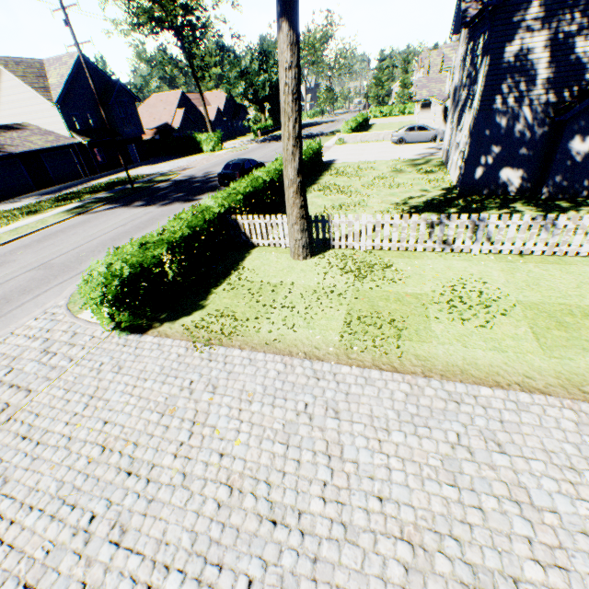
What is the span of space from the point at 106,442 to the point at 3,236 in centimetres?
1819

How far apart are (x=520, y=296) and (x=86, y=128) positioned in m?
42.0

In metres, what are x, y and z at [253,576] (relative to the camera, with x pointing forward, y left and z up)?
(3.53, 0.49, -3.38)

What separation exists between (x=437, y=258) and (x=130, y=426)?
936 cm

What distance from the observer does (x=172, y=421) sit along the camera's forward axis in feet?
17.8

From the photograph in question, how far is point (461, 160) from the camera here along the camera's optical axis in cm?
1441

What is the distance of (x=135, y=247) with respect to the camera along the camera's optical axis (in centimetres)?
816

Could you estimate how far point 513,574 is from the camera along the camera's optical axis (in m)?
3.31

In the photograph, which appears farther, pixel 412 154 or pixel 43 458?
pixel 412 154

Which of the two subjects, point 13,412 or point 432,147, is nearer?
point 13,412

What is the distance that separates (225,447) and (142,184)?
86.5ft

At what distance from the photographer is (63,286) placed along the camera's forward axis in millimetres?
10555

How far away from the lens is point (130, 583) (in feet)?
11.8

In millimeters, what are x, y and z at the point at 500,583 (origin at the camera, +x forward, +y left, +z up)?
(3264, -2279, -3208)

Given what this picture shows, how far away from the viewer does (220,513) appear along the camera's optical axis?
162 inches

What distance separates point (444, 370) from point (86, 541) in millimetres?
6323

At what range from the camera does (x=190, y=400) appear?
579cm

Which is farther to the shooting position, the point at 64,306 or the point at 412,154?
the point at 412,154

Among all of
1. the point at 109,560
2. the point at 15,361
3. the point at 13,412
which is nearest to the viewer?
the point at 109,560

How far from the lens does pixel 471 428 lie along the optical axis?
4746 mm

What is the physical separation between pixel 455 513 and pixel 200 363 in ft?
17.2

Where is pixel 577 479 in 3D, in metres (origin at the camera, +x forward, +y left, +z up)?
(4.00, -3.85, -2.52)

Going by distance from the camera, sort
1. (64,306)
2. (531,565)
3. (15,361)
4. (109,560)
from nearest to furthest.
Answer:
(531,565)
(109,560)
(15,361)
(64,306)
